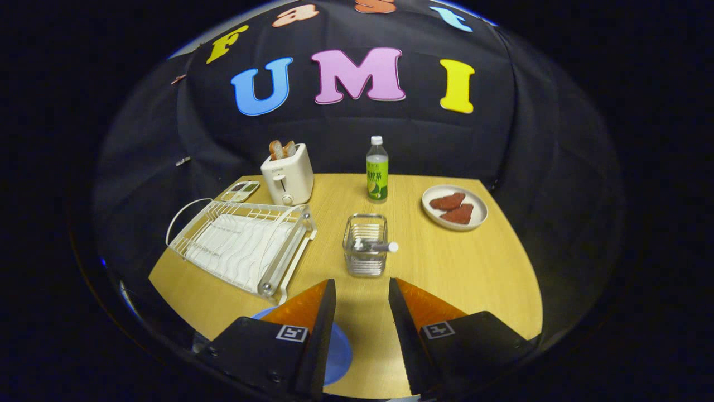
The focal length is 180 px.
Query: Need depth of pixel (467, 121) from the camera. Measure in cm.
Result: 58.7 cm
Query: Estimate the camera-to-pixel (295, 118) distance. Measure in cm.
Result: 62.5 cm
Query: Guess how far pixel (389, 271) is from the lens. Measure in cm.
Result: 33.6 cm
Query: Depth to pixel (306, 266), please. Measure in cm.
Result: 36.1 cm
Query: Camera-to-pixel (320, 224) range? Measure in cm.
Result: 47.5 cm
